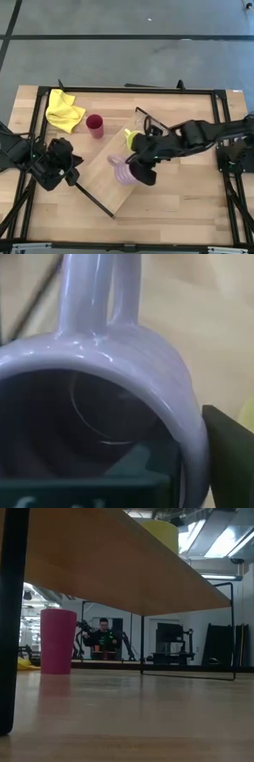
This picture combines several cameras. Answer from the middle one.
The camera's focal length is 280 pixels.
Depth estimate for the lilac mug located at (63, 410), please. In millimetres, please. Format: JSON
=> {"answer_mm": 132}
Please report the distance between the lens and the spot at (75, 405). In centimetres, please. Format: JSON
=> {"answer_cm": 13.4}
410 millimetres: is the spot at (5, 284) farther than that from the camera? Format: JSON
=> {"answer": true}
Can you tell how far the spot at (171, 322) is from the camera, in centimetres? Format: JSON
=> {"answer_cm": 27.8}
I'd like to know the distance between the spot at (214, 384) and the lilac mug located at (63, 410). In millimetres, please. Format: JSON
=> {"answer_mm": 165}
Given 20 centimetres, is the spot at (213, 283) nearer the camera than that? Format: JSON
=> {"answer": false}
